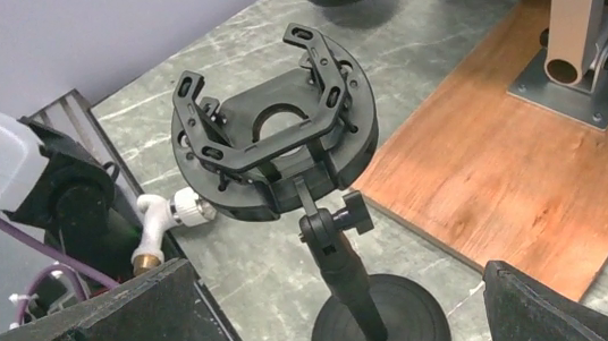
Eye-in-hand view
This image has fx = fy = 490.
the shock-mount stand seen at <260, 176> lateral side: left
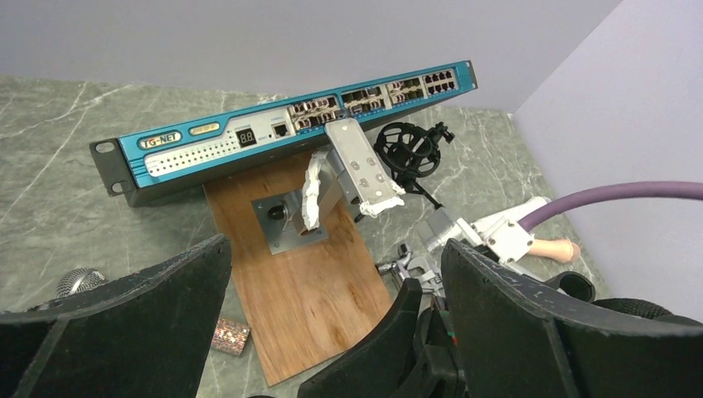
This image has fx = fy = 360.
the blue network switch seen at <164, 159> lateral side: left
